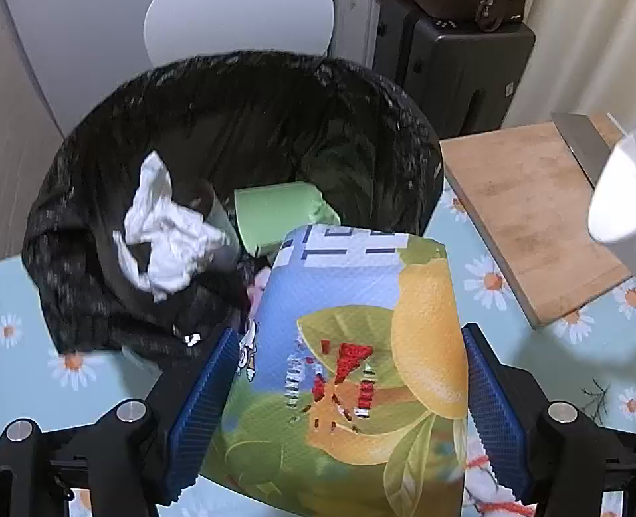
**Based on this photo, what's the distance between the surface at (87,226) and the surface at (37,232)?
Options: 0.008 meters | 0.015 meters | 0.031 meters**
0.031 meters

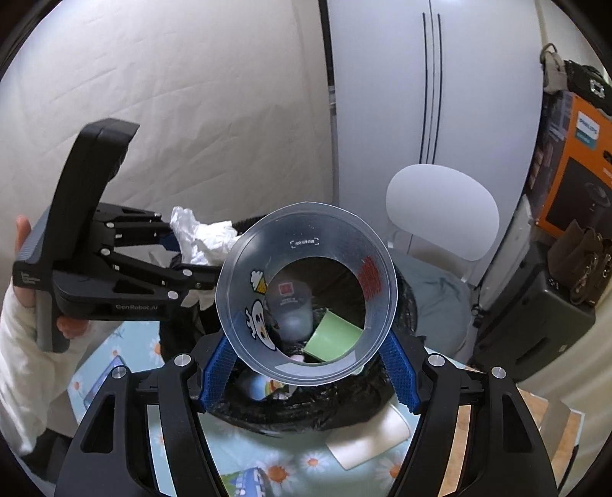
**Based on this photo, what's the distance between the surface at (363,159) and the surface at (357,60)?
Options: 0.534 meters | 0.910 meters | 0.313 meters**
0.534 meters

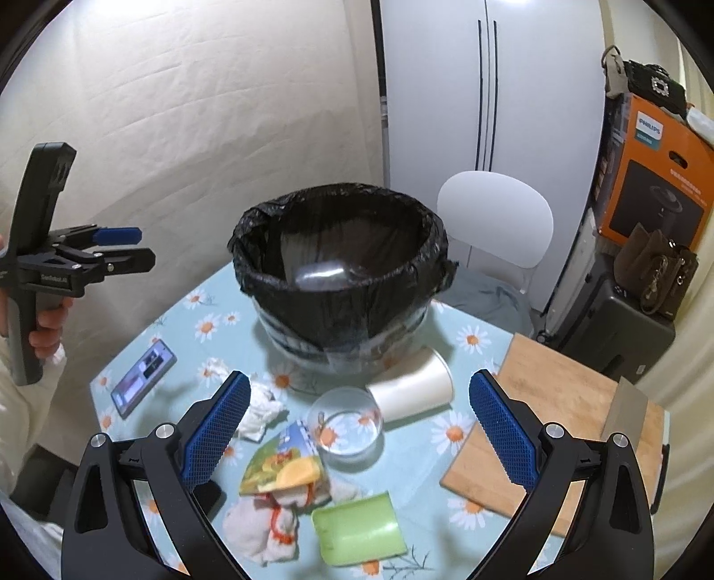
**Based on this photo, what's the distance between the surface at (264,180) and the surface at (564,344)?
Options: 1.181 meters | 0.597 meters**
1.181 meters

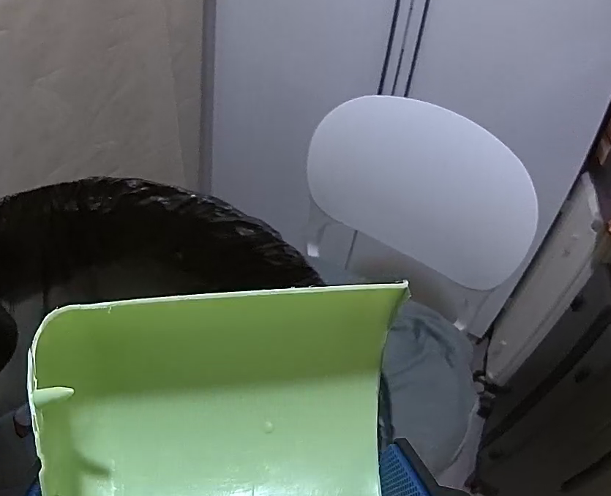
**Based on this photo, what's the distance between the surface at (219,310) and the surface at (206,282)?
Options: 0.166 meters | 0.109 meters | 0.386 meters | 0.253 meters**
0.166 meters

